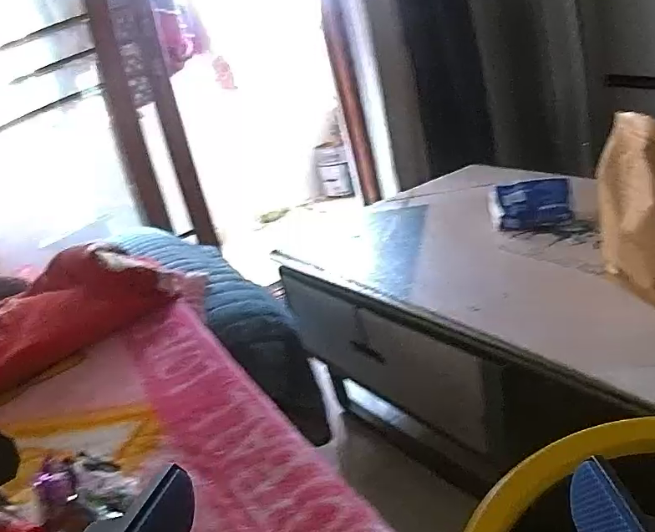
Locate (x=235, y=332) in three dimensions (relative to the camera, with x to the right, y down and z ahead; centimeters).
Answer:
(-14.2, 10.0, 77.7)

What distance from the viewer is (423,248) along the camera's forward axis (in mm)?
950

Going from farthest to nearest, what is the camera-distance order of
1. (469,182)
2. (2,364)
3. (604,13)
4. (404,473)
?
(604,13) → (469,182) → (404,473) → (2,364)

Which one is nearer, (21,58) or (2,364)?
(2,364)

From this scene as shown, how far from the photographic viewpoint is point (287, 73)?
8.476 feet

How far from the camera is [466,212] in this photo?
108.5cm

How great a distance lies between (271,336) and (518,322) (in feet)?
1.214

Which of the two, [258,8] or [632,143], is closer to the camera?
[632,143]

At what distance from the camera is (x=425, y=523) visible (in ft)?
2.836

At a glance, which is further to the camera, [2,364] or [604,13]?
[604,13]

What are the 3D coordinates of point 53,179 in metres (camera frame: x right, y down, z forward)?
(-0.915, -0.315, 1.540)

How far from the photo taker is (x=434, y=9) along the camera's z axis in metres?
1.743

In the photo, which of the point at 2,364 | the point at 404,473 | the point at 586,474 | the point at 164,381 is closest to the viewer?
the point at 586,474

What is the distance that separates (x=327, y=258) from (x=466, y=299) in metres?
0.367

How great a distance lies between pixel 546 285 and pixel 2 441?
2.351 ft

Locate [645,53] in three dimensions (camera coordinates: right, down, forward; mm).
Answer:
(1326, -980, 1787)

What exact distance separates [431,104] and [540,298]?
4.329ft

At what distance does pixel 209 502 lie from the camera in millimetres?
297

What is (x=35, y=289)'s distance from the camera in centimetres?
70.4

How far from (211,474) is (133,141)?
1504mm

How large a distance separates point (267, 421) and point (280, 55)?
8.116ft

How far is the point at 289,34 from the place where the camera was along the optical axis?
8.124ft

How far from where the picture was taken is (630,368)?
19.57 inches
